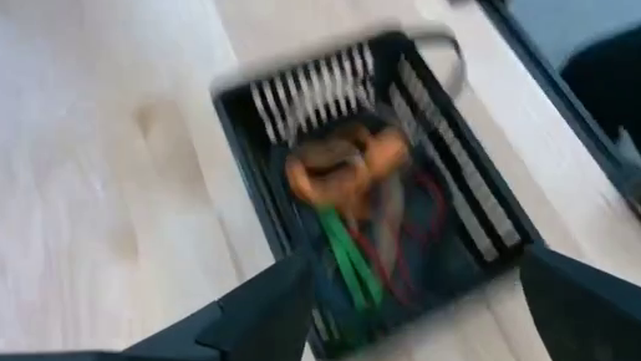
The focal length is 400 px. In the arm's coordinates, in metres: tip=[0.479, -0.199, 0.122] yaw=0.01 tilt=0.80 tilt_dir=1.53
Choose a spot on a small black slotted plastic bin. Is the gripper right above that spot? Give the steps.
Small black slotted plastic bin: pixel (367, 74)
Spot straight below the gripper: (394, 302)
Offset right in the picture ≈ -0.013 m
Offset up in the picture ≈ 0.134 m
Picture right, in the arm's axes = (cos(yaw), sin(yaw)) = (cos(0.01), sin(0.01)) = (1.000, 0.010)
Picture up, in the arm's axes = (-sin(yaw), cos(yaw)) = (-0.010, 1.000)
Move = offset right · picture right + offset up · picture up = -0.013 · (1.000, 0.010) + 0.134 · (-0.010, 1.000) = (-0.014, 0.134) m
Goal = tip + move = (0.479, -0.199) + (-0.014, 0.134) = (0.465, -0.065) m
Length of the move = √((-0.014)² + 0.134²) = 0.135 m
Lined up (within 0.02 m)? 0.135 ≥ 0.02, so no
